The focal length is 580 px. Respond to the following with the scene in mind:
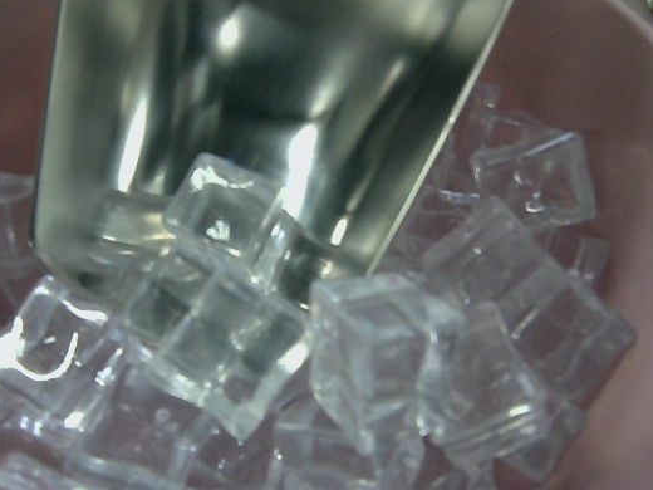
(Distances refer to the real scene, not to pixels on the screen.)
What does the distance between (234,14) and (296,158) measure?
38 mm

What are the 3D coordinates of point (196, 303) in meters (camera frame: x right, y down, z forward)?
(-0.026, 0.012, 0.117)

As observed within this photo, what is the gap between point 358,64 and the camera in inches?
5.76

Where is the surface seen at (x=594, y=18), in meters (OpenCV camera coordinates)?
(0.071, -0.060, 0.160)

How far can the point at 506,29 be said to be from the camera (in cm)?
17.9

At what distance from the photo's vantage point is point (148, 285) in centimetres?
12.0

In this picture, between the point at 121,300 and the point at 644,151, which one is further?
the point at 644,151

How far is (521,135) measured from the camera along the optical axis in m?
0.185

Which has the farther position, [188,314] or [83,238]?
[83,238]

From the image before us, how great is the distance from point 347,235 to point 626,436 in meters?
0.081

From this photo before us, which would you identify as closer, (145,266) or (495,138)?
(145,266)

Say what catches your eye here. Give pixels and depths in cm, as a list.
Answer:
- scoop (273, 83): 14.9 cm

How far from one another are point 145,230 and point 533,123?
0.399 feet

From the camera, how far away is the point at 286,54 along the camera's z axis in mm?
147

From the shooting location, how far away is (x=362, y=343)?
10.8 cm

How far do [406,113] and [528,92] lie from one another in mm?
61

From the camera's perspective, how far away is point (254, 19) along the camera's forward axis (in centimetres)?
14.4

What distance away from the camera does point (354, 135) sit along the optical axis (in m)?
0.149
